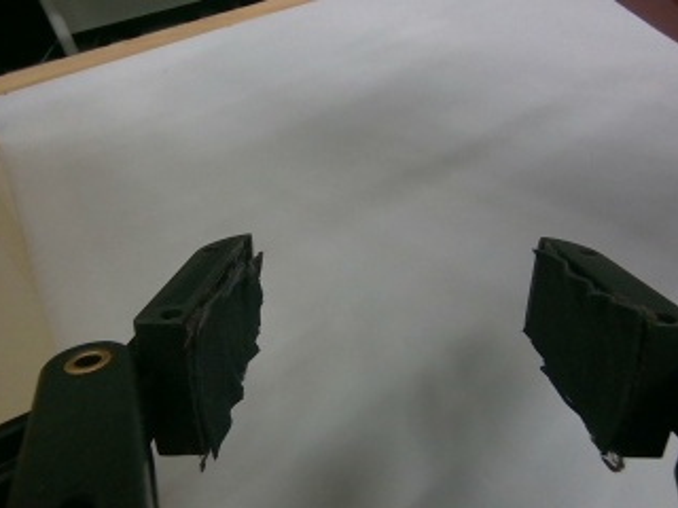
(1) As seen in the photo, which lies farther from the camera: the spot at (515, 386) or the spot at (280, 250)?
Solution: The spot at (280, 250).
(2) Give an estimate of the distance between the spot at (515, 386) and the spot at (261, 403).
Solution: Roughly 9.8 cm.
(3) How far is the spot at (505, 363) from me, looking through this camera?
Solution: Roughly 18.2 cm.
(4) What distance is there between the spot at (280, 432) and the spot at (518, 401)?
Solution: Roughly 8.9 cm.
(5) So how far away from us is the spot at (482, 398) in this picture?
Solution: Roughly 17.3 cm.
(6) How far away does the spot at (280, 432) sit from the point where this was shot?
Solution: Roughly 16.9 cm.
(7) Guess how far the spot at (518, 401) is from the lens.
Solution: Roughly 17.1 cm.
